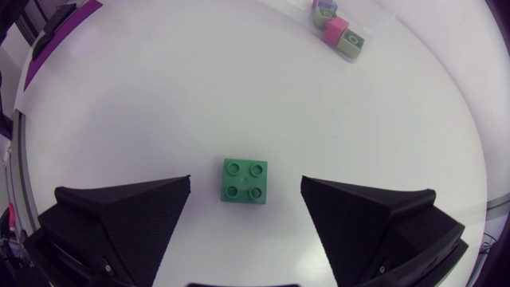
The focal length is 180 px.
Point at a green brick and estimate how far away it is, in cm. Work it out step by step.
Position in the image: (244, 181)
Endpoints: (221, 179), (266, 182)
Size in pixels = √((266 - 221)² + (182 - 179)²) = 45 px
Actual size ≈ 3.1 cm
Distance = focal length × actual size / size in pixels = 180 × 3.1 / 45 = 12.4 cm
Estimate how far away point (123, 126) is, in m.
0.156
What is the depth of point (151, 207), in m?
0.062
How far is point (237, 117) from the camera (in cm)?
16.4
